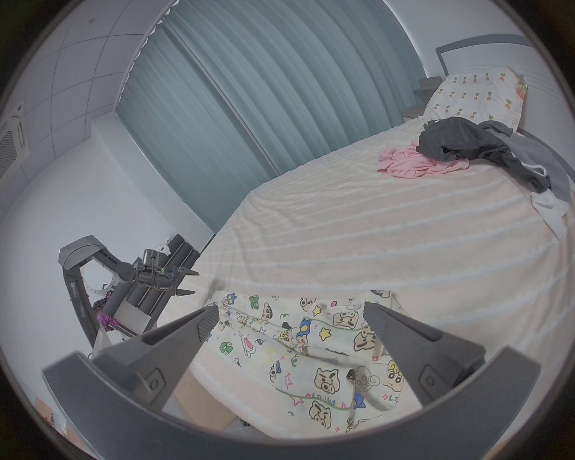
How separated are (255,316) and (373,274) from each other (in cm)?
31.6

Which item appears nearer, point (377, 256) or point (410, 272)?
point (410, 272)

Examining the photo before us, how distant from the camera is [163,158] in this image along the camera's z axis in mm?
1710

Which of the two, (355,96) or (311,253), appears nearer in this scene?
(311,253)

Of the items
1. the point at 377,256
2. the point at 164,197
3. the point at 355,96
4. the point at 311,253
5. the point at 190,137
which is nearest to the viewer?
the point at 377,256

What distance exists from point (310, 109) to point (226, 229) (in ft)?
3.98

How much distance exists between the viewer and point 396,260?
0.922ft

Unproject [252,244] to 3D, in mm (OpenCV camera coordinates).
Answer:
(-158, 64, 695)

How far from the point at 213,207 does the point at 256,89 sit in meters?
1.64

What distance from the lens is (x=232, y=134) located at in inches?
54.44

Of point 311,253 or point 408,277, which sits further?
point 311,253

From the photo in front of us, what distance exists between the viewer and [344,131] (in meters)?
1.17

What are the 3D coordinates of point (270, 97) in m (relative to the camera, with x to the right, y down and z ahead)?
(-0.142, -1.164, 1.100)

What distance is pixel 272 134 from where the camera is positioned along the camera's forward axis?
4.372 ft

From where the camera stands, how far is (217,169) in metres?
1.71

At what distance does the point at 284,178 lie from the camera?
1237 millimetres

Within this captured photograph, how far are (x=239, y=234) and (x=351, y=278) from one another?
2.287 ft

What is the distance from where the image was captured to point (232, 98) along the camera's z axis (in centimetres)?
113.6

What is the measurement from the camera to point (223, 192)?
1914 mm

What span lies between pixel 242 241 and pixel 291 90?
1.29 meters

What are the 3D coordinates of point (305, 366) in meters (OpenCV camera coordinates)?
(0.029, 0.217, 0.199)

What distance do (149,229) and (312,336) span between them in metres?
2.54

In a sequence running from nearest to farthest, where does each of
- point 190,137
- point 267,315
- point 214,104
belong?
point 267,315 → point 214,104 → point 190,137
